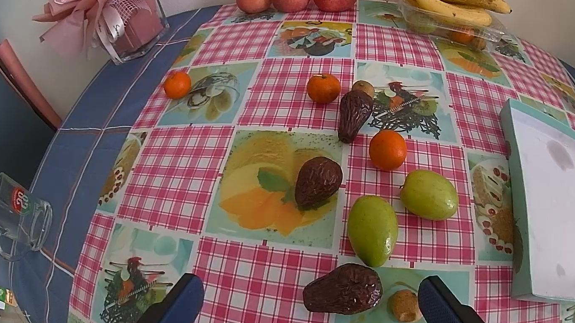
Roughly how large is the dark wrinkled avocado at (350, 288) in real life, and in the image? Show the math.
Actual span ≈ 5.7 cm
Opposite edges: (303, 304), (380, 279)
Span in pixels = √((380 − 303)² + (304 − 279)²) = 81 px
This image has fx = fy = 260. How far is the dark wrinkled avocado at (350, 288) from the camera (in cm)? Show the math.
Depth = focal length × actual span / span in pixels = 260 × 5.7 / 81 = 18.3 cm
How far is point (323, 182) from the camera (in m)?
0.202
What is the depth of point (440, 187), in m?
0.184
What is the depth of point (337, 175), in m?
0.207
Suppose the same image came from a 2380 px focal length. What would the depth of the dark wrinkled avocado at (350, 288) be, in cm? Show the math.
Depth = focal length × actual span / span in pixels = 2380 × 5.7 / 81 = 167.5 cm
